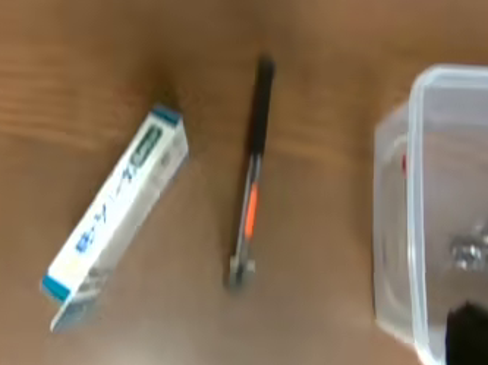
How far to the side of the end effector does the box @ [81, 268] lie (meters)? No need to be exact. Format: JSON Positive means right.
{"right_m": -0.08}
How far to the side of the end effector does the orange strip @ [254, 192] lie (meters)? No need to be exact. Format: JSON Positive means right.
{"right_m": 0.03}
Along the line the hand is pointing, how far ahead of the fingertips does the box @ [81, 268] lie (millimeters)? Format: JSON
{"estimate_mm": 156}
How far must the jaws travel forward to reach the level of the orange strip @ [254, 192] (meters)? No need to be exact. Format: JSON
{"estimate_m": 0.25}
